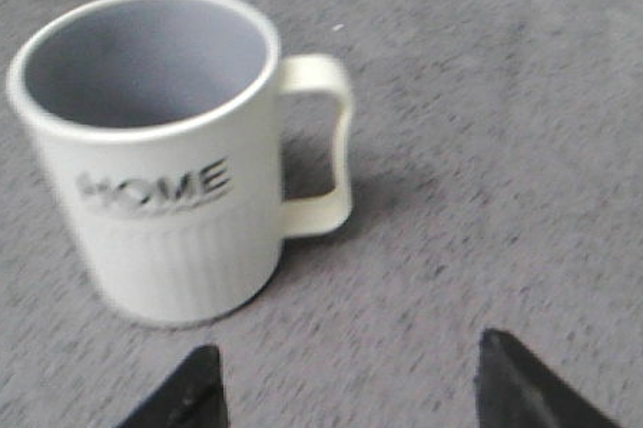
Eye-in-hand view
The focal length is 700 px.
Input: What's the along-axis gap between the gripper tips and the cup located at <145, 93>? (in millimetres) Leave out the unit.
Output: 163
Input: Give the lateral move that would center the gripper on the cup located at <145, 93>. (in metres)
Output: left by 0.076
